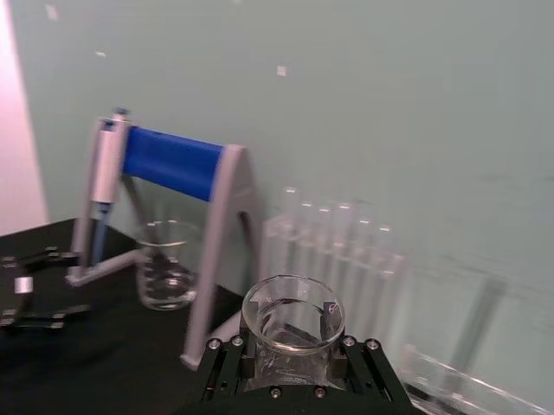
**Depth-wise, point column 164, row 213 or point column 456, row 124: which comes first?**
point column 456, row 124

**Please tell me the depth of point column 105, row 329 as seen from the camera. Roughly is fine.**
about 48 centimeters

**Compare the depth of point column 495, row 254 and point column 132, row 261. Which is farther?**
point column 132, row 261

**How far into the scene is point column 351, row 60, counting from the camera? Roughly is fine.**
about 37 centimeters

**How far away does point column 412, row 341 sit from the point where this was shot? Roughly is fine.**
about 41 centimeters

